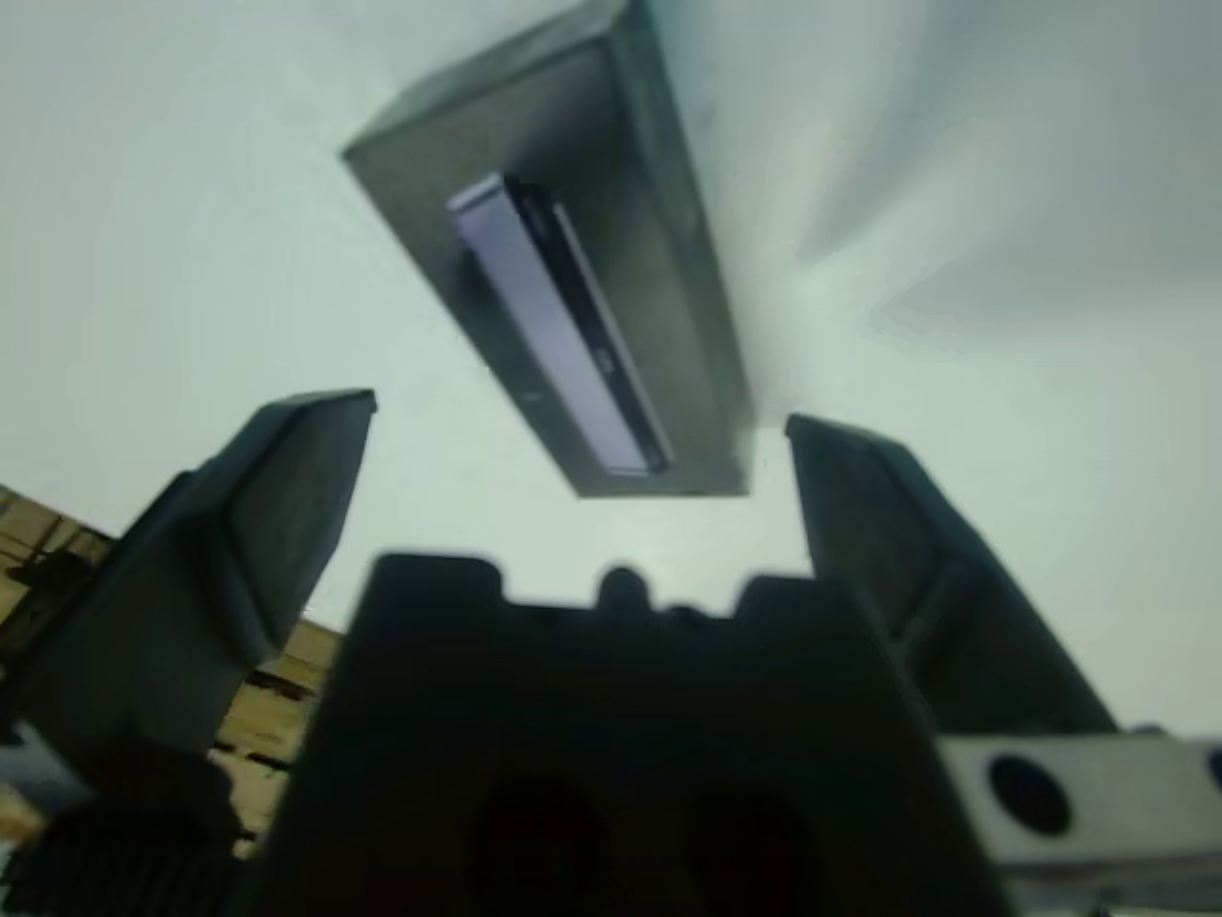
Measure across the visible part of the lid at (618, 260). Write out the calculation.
Actual size ≈ 6.2 cm
Opposite edges: (446, 308), (712, 235)
Size in pixels = √((712 − 446)² + (308 − 235)²) = 276 px
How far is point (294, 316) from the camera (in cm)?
19.0
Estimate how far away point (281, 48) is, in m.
0.120
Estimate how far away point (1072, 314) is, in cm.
12.6
